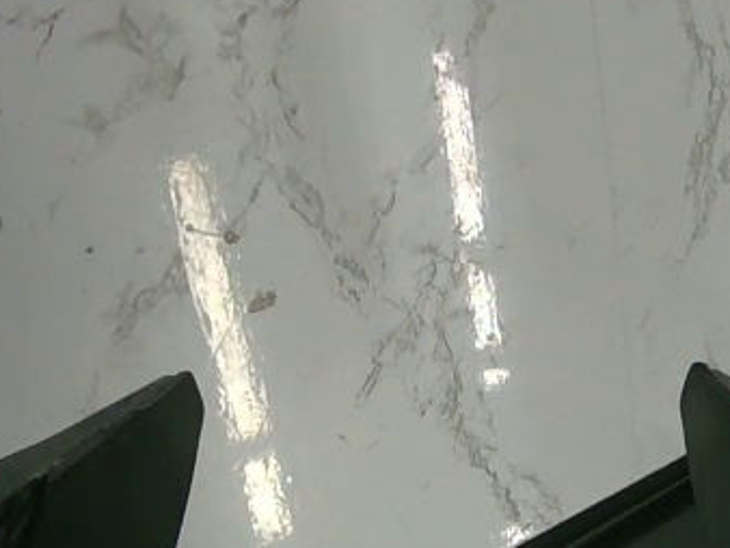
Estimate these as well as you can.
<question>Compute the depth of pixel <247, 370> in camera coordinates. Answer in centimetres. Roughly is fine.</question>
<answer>Looks like 29 cm.</answer>
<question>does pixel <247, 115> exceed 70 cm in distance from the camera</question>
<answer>No</answer>
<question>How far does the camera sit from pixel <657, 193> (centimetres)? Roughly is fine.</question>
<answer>About 38 cm from the camera.</answer>
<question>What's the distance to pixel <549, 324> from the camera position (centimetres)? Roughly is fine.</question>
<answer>Somewhere near 36 cm.</answer>
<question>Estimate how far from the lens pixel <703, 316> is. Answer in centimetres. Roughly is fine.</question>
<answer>Approximately 41 cm.</answer>
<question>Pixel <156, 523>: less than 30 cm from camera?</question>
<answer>Yes</answer>
